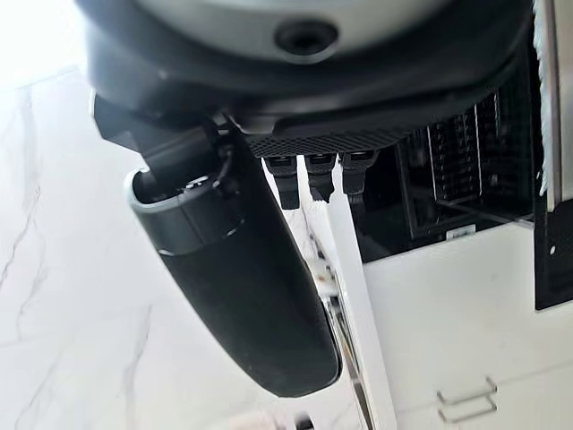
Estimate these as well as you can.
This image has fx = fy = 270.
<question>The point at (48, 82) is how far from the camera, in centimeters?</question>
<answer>The point at (48, 82) sits about 80.2 cm away.</answer>
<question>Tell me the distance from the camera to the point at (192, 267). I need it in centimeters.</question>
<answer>About 7.2 cm from the camera.</answer>
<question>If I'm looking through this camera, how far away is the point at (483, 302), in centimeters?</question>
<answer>Estimated at 51.7 cm.</answer>
